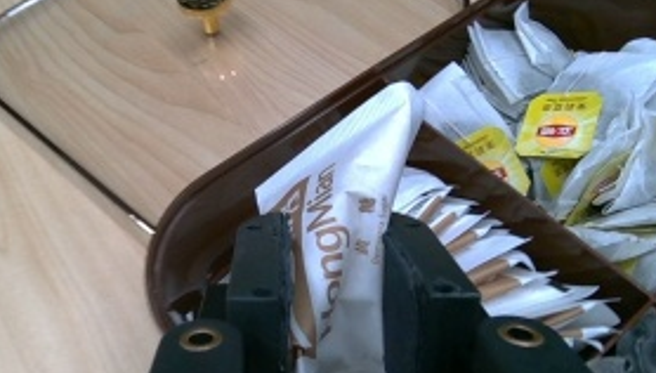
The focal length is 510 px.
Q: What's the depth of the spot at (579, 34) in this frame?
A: Around 26.7 cm.
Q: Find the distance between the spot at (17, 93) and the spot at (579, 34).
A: Around 31.3 cm.
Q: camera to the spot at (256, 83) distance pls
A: Around 29.8 cm.
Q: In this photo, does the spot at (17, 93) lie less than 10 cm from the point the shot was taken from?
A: No.
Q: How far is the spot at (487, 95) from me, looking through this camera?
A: Around 24.5 cm.
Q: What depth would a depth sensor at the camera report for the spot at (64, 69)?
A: Around 30.9 cm.
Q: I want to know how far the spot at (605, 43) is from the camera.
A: Around 26.2 cm.
